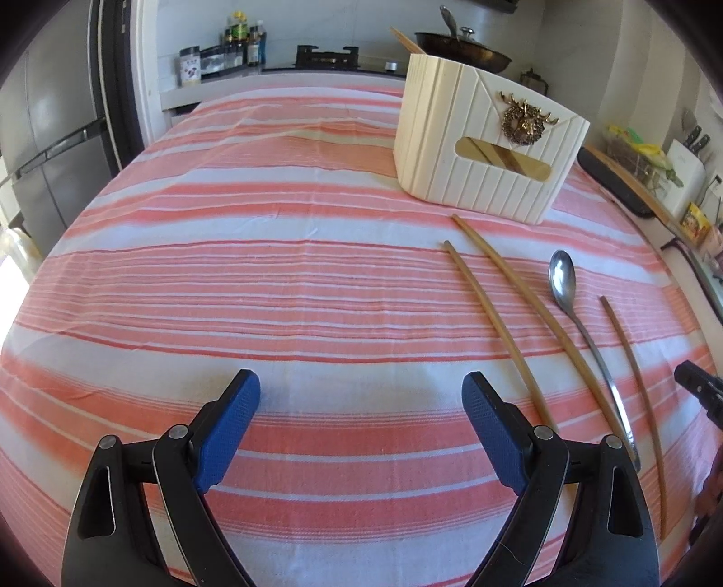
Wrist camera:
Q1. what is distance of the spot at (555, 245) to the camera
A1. 21.4 cm, roughly.

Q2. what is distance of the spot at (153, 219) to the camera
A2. 17.8 cm, roughly.

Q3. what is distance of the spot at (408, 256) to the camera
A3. 17.6 cm, roughly.

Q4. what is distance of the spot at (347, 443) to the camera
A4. 10.4 cm, roughly.

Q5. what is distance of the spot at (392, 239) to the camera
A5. 18.5 cm, roughly.

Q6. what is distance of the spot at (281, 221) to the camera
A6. 18.5 cm, roughly.

